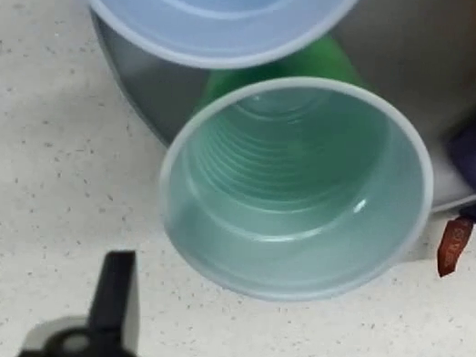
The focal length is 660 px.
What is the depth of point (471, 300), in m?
0.408
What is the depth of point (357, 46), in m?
0.319
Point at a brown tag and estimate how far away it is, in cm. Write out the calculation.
Pixel: (454, 246)
Opposite edges: (441, 276), (463, 216)
Size in pixels = √((463 - 441)² + (276 - 216)²) = 64 px
Actual size ≈ 3.6 cm
Distance = focal length × actual size / size in pixels = 660 × 3.6 / 64 = 37.1 cm
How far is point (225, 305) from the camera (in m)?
0.416
